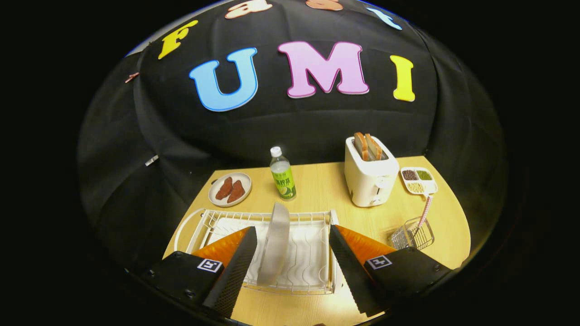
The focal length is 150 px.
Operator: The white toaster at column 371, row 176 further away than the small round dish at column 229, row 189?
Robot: nope
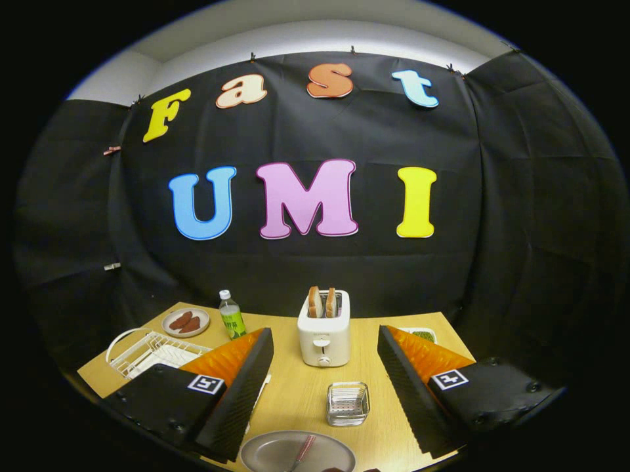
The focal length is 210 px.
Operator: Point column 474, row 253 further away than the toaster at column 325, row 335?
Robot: yep
